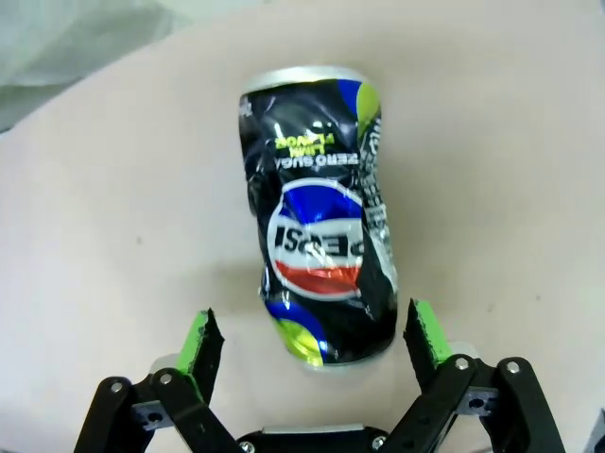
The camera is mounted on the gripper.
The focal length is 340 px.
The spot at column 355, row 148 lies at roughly 111 millimetres from the camera.
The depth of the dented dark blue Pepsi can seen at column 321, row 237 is 118 millimetres.
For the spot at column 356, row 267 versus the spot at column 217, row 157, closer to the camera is the spot at column 356, row 267.
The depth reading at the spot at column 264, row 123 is 113 millimetres.
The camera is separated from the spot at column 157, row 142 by 157 millimetres.
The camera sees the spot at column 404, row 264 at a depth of 168 millimetres.
